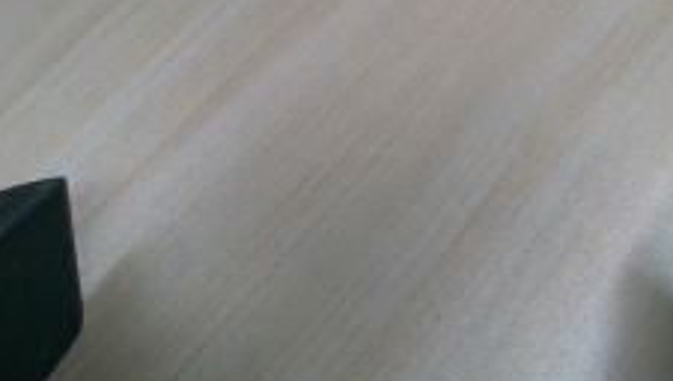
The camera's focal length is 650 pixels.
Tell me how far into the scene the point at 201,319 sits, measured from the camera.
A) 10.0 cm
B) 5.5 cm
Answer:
A
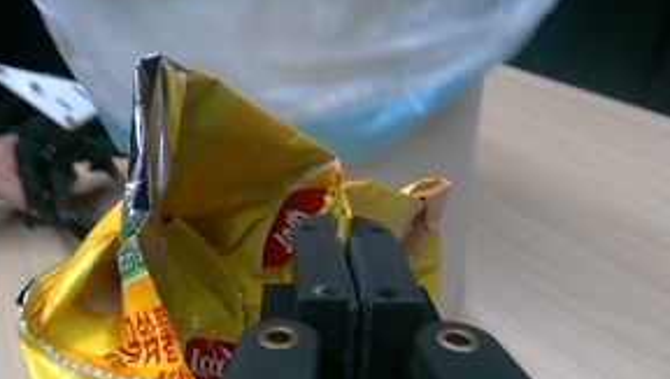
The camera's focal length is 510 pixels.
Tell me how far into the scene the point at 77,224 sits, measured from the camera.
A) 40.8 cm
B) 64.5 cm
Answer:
A
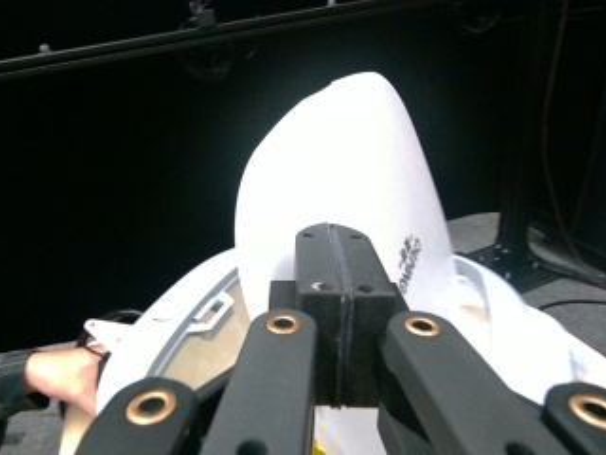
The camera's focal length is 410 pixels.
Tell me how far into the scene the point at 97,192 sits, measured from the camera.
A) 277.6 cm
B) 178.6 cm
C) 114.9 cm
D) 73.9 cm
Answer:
C
